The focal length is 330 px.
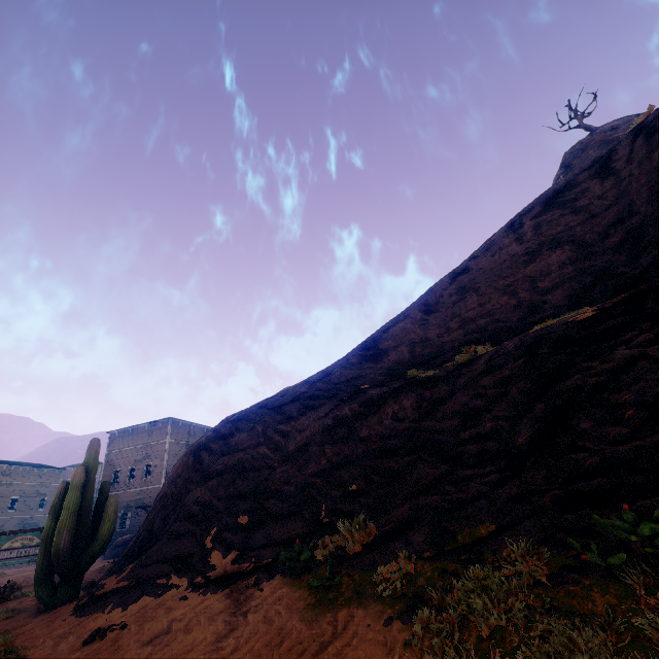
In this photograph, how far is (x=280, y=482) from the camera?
9250 mm

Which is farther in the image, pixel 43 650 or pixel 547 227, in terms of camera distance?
pixel 547 227

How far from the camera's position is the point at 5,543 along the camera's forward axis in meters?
14.2

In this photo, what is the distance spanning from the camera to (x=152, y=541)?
383 inches

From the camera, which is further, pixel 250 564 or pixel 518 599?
pixel 250 564

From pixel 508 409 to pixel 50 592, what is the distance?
11911 millimetres

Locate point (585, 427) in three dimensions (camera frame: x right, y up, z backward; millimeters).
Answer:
(4028, -1548, -5188)

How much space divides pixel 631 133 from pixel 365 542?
1573 centimetres

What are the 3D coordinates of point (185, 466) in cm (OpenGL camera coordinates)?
(-531, -508, -1219)

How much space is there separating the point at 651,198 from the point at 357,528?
39.8 feet

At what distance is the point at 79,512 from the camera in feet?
29.7

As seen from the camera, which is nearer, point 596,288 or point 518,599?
point 518,599

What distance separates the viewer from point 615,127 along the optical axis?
1886 cm

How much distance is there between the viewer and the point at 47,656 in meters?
5.27

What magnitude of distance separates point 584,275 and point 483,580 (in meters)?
9.87

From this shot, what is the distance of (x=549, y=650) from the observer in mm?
2773

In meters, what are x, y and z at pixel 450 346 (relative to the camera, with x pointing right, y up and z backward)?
(4.44, -0.62, -12.10)

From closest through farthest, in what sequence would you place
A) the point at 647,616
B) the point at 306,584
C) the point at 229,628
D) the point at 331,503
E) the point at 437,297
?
the point at 647,616 < the point at 229,628 < the point at 306,584 < the point at 331,503 < the point at 437,297

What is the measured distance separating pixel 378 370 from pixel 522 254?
22.8ft

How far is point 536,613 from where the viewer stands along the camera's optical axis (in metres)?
3.21

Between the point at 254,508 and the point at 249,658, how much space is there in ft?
15.7

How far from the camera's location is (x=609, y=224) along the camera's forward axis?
417 inches

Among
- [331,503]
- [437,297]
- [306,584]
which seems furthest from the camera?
[437,297]
